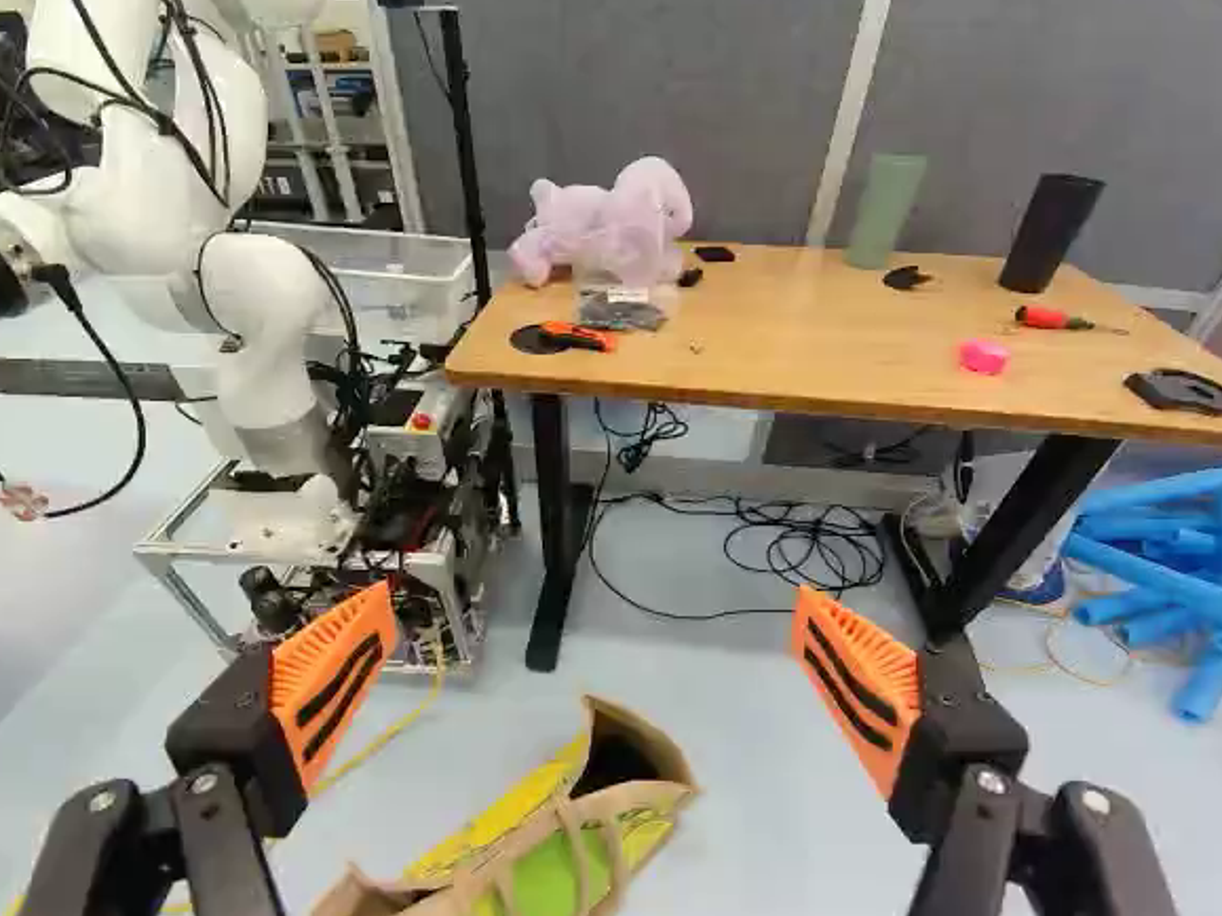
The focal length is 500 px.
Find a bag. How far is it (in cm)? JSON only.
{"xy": [526, 883], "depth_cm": 65.1}
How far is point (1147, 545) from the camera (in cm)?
123.2
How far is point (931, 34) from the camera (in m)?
0.887
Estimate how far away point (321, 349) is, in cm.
77.0
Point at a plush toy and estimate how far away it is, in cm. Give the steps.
Position in the image: (617, 231)
Opposite edges: (532, 221), (691, 221)
Size in pixels = 691 - 532 = 159 px
Real size ≈ 26.4 cm
Distance from the camera = focal length · real size / size in pixels = 500 · 26.4 / 159 = 83.0 cm
